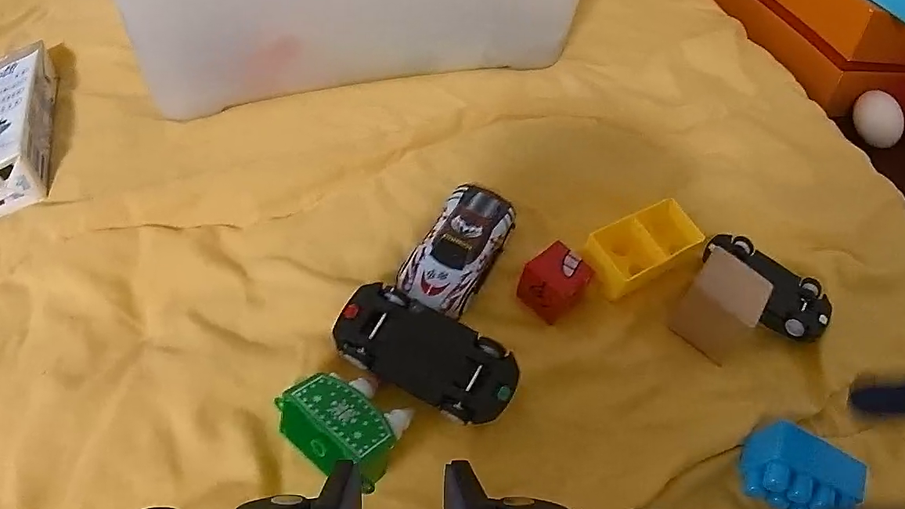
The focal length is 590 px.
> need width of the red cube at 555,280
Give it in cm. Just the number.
2.8
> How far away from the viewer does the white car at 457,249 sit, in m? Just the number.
0.221
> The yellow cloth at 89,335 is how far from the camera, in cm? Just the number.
21.0
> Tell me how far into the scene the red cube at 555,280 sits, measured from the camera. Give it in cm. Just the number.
21.2
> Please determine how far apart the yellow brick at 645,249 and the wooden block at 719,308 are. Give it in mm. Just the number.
40
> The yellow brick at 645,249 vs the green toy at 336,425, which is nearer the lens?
green toy
